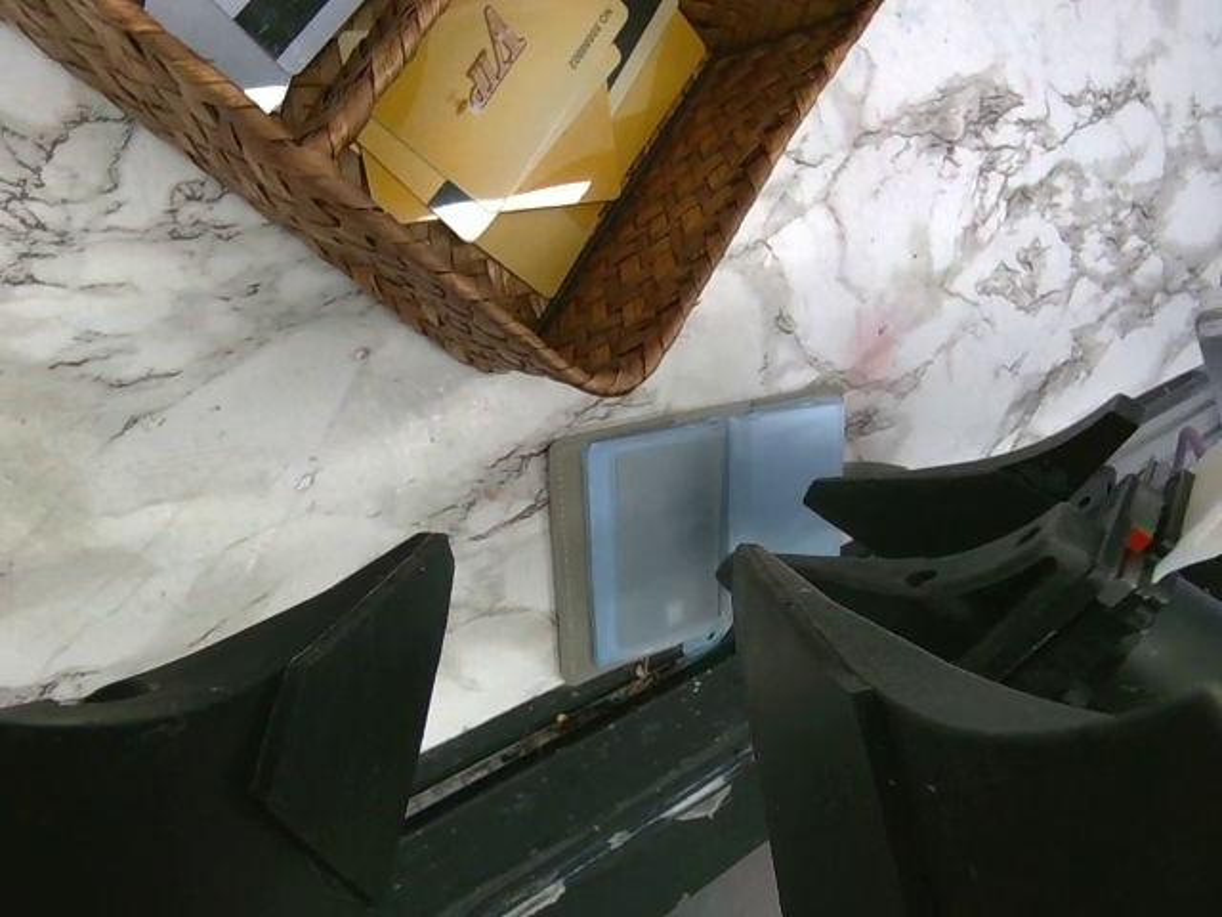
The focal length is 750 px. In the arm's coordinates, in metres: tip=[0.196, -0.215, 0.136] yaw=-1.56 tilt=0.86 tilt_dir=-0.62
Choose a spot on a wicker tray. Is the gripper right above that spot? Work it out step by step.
Wicker tray: at (604, 333)
Going straight down, the gripper lands at: (388, 458)
Gap right in the image ~ 0.051 m
Gap up in the image ~ 0.041 m
Image right, in the arm's axes = (cos(yaw), sin(yaw)) = (cos(-1.56), sin(-1.56)) = (0.011, -1.000)
Image up, in the arm's axes = (-sin(yaw), cos(yaw)) = (1.000, 0.011)
Move = gap right * image right + gap up * image up = 0.051 * (0.011, -1.000) + 0.041 * (1.000, 0.011) = (0.042, -0.051) m
Target = tip + move = (0.196, -0.215) + (0.042, -0.051) = (0.238, -0.266) m
Length of the move = sqrt(0.042**2 + (-0.051)**2) = 0.066 m
Lined up (within 0.02 m)? 0.066 >= 0.02, so no
